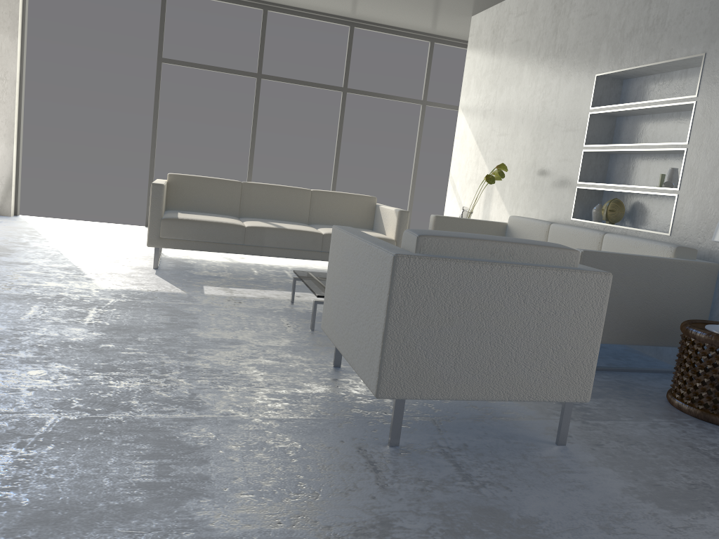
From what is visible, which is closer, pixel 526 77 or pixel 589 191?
pixel 589 191

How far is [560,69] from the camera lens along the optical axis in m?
4.61

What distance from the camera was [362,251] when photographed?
2089mm

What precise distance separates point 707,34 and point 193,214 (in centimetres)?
343

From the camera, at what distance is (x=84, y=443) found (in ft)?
5.52

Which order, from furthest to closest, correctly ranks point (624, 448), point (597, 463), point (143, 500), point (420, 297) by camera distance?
point (624, 448)
point (597, 463)
point (420, 297)
point (143, 500)

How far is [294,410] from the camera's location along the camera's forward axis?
2.09 meters

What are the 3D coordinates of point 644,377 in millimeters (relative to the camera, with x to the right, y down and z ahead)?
(1398, 531, 3049)

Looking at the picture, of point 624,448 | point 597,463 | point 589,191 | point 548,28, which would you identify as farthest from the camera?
point 548,28

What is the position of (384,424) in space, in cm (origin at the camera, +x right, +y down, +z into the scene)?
(8, 52, 206)

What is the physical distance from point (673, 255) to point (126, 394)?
262cm

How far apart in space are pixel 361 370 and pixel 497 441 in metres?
0.51

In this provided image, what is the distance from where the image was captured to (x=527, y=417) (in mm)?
2295

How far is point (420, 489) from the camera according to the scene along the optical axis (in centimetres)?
166

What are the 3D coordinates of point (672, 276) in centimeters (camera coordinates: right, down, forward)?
(152, 3, 303)

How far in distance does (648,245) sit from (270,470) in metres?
2.49

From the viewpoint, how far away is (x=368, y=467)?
1.75 meters

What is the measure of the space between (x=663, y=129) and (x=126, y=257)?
12.5 ft

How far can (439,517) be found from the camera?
1.53m

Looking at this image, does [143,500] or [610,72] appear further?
[610,72]

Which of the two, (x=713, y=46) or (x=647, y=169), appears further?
(x=647, y=169)

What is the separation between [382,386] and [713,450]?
4.17ft

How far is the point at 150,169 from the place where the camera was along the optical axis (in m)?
6.59
